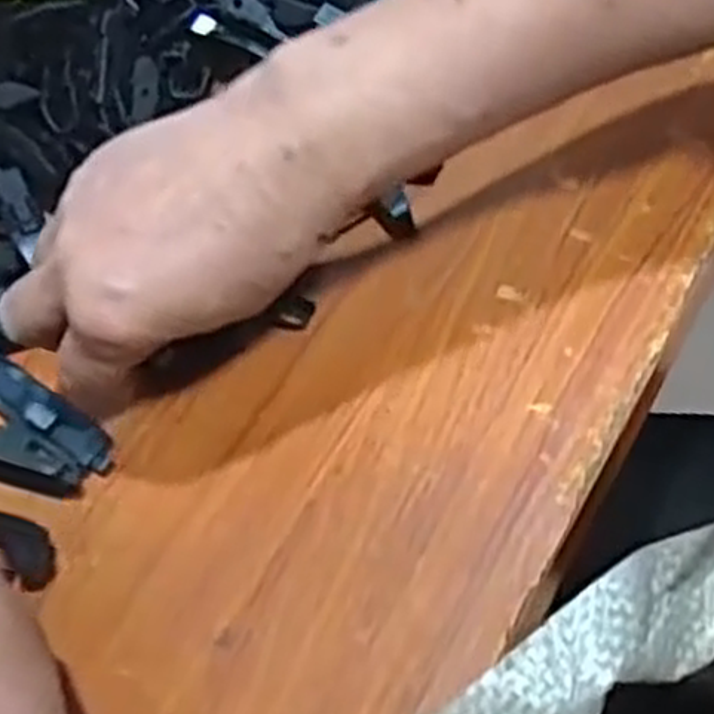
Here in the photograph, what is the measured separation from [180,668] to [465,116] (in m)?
0.208

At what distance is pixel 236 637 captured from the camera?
397mm

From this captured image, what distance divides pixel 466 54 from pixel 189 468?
193 millimetres

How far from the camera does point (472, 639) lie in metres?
0.375

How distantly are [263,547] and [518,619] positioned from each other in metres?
0.094

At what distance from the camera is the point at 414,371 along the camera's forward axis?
0.419 metres

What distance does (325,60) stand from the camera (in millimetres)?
325

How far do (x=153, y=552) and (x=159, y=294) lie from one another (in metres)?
0.110

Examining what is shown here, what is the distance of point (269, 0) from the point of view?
49.2 centimetres

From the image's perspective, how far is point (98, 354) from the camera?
1.203 ft

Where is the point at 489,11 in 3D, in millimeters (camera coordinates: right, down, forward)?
(39, -104, 313)

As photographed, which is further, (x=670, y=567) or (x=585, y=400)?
(x=585, y=400)

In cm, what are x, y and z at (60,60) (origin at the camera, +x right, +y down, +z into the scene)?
(-13.0, -13.3, 48.6)

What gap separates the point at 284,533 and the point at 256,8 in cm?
23.5

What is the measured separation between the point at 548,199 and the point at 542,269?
0.032 m

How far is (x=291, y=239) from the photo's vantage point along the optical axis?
0.343 metres

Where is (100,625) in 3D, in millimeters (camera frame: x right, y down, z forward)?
(-84, 87, 406)

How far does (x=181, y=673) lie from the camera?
0.395 meters

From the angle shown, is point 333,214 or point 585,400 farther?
point 585,400

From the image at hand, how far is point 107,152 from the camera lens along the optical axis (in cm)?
36.2
